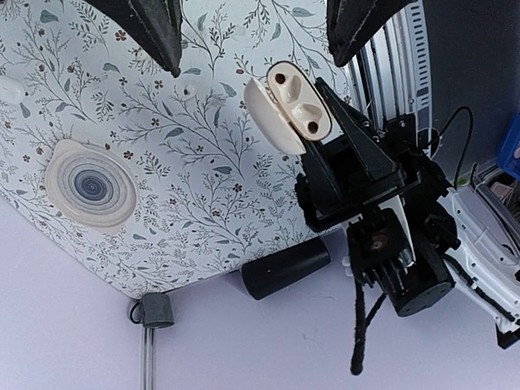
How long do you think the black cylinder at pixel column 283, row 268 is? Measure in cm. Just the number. 21.3
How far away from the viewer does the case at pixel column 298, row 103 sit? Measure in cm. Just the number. 15.3
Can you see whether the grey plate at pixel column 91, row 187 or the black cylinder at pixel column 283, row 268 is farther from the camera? black cylinder
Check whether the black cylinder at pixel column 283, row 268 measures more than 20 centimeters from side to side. Nope.
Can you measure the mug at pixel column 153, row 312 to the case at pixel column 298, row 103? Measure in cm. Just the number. 71.6
